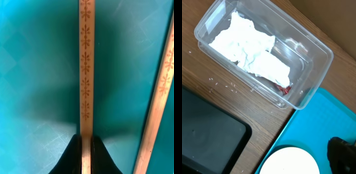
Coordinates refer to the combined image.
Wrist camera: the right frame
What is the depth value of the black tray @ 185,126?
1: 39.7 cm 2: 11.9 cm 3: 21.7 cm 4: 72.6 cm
1
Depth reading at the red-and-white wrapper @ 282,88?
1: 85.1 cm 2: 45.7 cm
2
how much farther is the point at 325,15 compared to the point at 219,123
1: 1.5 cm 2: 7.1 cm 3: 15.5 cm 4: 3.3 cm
2
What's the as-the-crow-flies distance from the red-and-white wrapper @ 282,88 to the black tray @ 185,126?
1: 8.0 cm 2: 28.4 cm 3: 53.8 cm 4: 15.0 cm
2
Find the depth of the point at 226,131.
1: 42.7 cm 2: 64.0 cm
1
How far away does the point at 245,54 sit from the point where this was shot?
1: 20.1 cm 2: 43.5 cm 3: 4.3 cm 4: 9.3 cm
2
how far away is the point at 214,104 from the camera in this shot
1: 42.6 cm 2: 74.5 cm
1
